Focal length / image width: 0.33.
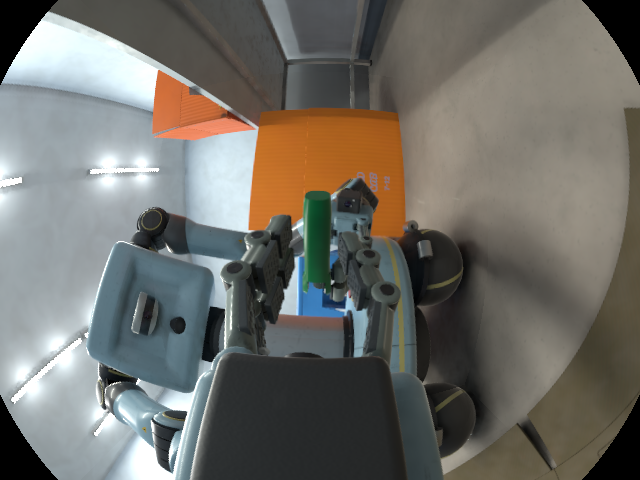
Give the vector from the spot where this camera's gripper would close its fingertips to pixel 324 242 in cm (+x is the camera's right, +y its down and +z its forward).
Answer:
(0.7, -0.4, 2.1)

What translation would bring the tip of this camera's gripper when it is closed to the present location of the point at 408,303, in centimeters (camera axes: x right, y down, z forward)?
(14.1, 9.3, 15.9)

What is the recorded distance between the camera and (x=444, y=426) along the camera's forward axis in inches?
8.41

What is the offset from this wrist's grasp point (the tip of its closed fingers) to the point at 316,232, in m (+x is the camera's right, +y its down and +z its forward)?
(0.000, -0.012, 0.016)

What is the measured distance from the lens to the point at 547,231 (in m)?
0.181

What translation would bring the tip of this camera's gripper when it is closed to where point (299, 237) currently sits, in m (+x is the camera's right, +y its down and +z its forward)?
(-0.043, -0.012, 0.329)

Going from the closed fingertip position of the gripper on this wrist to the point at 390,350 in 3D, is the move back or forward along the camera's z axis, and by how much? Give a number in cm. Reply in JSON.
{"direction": "back", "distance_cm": 7.0}

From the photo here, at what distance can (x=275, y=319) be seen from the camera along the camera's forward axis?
0.116 metres

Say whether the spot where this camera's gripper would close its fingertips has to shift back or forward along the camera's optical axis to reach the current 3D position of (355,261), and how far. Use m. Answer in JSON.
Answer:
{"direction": "back", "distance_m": 0.027}

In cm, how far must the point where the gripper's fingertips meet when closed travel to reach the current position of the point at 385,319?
7.4

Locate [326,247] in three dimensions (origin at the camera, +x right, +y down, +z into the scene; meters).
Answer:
(0.005, 0.006, 0.170)

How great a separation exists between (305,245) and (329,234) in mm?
22

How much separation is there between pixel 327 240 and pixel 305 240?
0.017 metres

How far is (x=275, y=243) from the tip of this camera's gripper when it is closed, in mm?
40

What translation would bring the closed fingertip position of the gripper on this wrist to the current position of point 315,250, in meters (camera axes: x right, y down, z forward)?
(0.000, 0.002, 0.024)

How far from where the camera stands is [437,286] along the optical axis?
369mm

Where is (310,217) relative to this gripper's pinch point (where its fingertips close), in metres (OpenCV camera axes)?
(-0.004, -0.023, 0.010)

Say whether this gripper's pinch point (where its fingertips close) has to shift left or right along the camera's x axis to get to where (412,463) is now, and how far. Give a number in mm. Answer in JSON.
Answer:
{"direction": "right", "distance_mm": 24}

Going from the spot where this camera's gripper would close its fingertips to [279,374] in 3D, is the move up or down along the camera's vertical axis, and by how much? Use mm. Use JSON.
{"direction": "down", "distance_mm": 16}

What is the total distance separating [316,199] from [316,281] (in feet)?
0.247
